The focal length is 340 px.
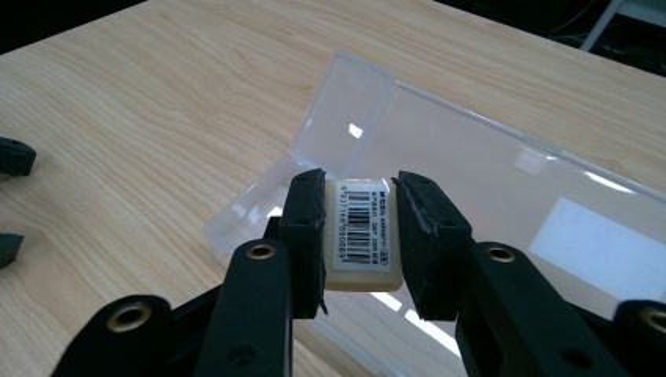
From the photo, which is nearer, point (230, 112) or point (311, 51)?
point (230, 112)

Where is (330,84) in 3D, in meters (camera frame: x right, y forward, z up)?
(-0.001, 0.212, 0.065)

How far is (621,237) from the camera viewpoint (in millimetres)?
162

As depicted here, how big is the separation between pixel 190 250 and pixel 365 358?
11.4 centimetres

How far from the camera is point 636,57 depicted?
1.626 metres

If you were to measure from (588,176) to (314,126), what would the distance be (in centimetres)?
15.0

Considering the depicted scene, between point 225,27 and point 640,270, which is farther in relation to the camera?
point 225,27

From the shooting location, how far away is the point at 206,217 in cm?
21.3

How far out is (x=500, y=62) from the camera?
342mm

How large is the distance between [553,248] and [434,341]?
0.251 feet

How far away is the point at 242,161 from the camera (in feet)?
0.798

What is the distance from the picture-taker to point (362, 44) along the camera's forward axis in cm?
34.9

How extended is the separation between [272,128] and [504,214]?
6.82 inches

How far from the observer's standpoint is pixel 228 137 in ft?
0.844

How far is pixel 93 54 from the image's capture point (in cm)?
31.8

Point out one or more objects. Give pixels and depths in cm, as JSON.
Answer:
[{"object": "barcode label", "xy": [365, 231], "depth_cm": 9.5}]

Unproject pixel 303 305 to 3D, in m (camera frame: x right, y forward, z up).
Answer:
(-0.007, 0.080, -0.028)

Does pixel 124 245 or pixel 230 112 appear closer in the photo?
pixel 124 245
